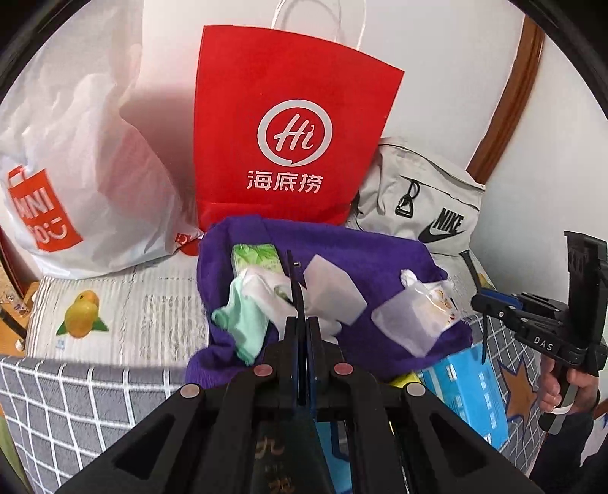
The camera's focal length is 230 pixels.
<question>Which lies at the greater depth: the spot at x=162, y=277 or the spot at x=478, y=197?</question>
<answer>The farther one is the spot at x=478, y=197.</answer>
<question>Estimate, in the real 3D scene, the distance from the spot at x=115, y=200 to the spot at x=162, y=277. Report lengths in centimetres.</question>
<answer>About 12.2 cm apart.</answer>
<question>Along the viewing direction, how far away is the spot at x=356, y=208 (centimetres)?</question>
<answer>Approximately 41.2 cm.</answer>
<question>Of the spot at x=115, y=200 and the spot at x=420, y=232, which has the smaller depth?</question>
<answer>The spot at x=115, y=200.</answer>
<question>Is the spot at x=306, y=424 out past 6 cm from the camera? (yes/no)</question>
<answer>Yes</answer>
